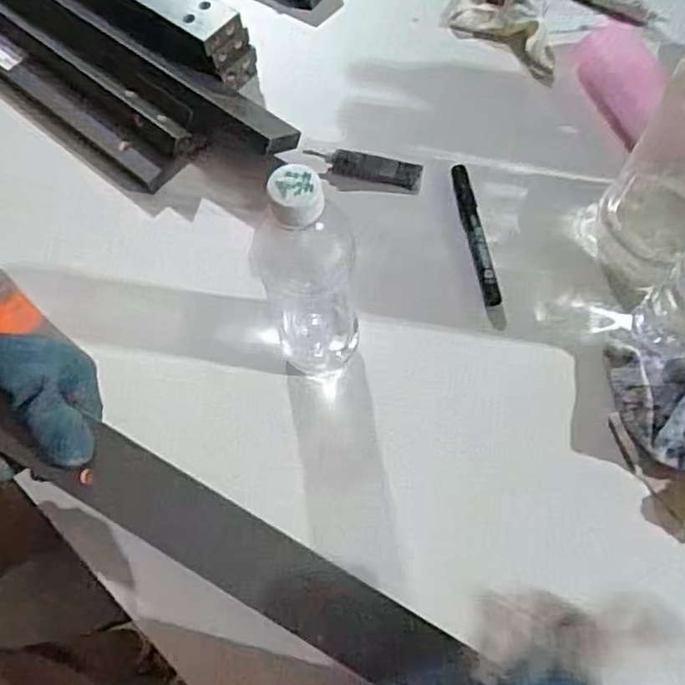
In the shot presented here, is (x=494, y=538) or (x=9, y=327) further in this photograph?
(x=494, y=538)

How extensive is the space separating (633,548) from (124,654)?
35.51 inches

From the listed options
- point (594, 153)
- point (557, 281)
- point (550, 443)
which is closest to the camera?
point (550, 443)

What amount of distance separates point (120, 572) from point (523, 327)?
0.376 m

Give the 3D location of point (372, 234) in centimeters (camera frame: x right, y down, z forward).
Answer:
(2.9, -10.3, 60.0)

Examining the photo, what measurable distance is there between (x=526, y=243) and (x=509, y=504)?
0.777 feet

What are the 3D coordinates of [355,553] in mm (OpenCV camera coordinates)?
(10, 166, 497)

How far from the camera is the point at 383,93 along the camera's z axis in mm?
676

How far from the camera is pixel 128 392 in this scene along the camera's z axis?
53.6 centimetres

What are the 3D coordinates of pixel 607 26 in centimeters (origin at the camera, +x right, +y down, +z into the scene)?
(28.4, -33.9, 67.6)

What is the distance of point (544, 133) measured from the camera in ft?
2.072

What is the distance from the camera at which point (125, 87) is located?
24.54 inches

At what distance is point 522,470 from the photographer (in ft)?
1.641

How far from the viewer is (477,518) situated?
494 mm

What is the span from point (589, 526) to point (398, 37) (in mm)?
543

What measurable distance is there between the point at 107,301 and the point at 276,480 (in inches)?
8.87

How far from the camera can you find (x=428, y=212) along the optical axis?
0.593m

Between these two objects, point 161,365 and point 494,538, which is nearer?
point 494,538

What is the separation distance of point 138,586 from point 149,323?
0.220 metres

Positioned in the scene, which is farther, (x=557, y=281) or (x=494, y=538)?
(x=557, y=281)

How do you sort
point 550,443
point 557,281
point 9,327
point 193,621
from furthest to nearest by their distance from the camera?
point 557,281, point 550,443, point 193,621, point 9,327

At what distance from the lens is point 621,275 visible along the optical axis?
56.0 cm

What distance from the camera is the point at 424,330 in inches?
20.82
